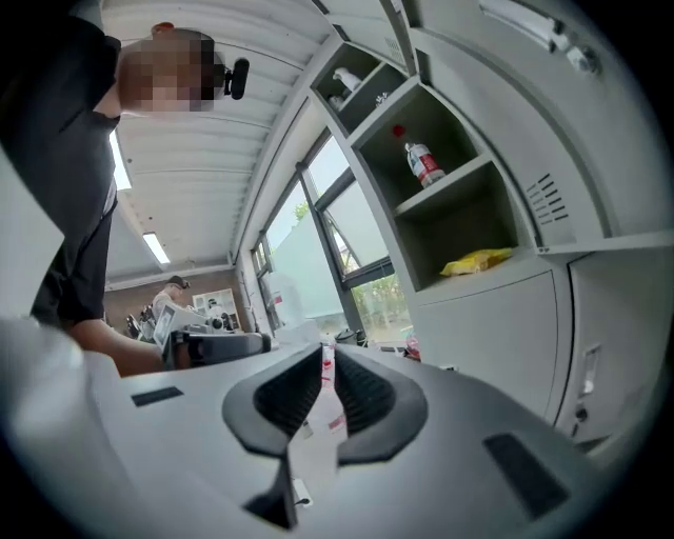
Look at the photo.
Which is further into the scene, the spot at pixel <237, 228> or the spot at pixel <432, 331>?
The spot at pixel <237, 228>, I'd say.
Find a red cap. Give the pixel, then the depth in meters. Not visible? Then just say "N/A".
<399, 132>, 0.4 meters
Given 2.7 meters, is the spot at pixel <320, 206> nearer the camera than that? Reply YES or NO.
YES.
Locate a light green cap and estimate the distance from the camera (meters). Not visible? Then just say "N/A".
N/A
